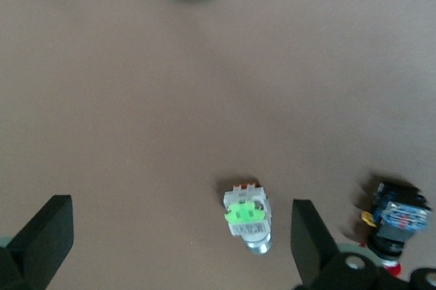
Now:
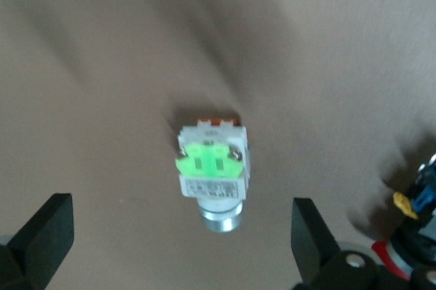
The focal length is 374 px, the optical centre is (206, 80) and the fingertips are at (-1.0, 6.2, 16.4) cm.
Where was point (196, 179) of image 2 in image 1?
[238, 224]
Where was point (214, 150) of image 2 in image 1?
[246, 205]
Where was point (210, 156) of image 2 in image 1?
[244, 209]
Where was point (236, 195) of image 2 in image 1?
[264, 230]
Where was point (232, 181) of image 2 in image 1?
[260, 222]
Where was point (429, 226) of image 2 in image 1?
[381, 230]
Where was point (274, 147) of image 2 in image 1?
[282, 195]
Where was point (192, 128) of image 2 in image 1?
[230, 192]
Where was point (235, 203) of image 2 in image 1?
[265, 234]
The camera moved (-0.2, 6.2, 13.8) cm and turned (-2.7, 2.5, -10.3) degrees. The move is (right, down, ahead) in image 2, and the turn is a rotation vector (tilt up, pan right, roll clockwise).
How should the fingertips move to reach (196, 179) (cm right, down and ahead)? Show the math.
Same point in image 1: (238, 224)
Lens distortion: small
Corrected for the turn = (238, 224) rotated by (2.7, -2.5, 10.3) degrees = (197, 206)
Disparity in y = 206 − 179 = 27 px
Pixels from centre = 206 − 80 = 126 px
Depth = (focal length × move down − pixels from centre × move ahead) / disparity = (374 × 6.2 − 126 × 13.8) / 27 = (2318.8 − 1738.8) / 27 = 580 / 27 = 21.5 cm
Right of the camera = (x − centre x) × depth / focal length = (196 − 206) × 21.5 / 374 = -0.6 cm
Down from the camera = (y − centre y) × depth / focal length = (179 − 80) × 21.5 / 374 = 5.7 cm
Offset = (right, down, depth) − fingertips = (-0.6, 5.7, 21.5) − (-1.0, 6.2, 16.4) = (0.4, -0.5, 5.1) cm
Would closing now pinch that exact spot? no
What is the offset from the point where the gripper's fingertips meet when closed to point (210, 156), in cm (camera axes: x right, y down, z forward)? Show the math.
Same point in image 1: (244, 209)
Lens distortion: small
Corrected for the turn = (244, 209) rotated by (2.7, -2.5, 10.3) degrees = (206, 193)
Disparity in y = 193 − 156 = 37 px
Pixels from centre = 193 − 80 = 113 px
Depth = (focal length × move down − pixels from centre × move ahead) / disparity = (374 × 6.2 − 113 × 13.8) / 37 = (2318.8 − 1559.4) / 37 = 759.4 / 37 = 20.5 cm
Right of the camera = (x − centre x) × depth / focal length = (210 − 206) × 20.5 / 374 = 0.2 cm
Down from the camera = (y − centre y) × depth / focal length = (156 − 80) × 20.5 / 374 = 4.2 cm
Offset = (right, down, depth) − fingertips = (0.2, 4.2, 20.5) − (-1.0, 6.2, 16.4) = (1.2, -2.0, 4.1) cm
Would closing now pinch that exact spot? no
